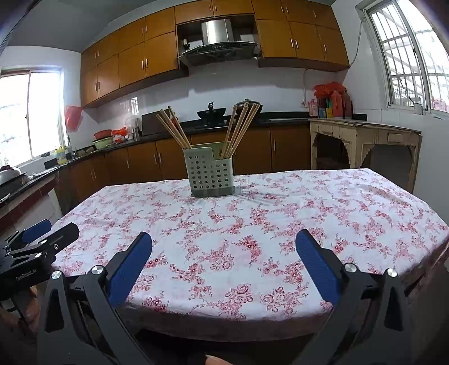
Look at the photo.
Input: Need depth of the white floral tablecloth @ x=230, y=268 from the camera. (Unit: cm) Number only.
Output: 24.5
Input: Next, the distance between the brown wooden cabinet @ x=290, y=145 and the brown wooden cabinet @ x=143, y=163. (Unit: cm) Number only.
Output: 153.0
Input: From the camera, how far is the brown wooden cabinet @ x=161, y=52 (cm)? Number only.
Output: 144.9
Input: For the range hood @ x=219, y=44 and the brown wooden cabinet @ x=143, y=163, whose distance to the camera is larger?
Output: brown wooden cabinet
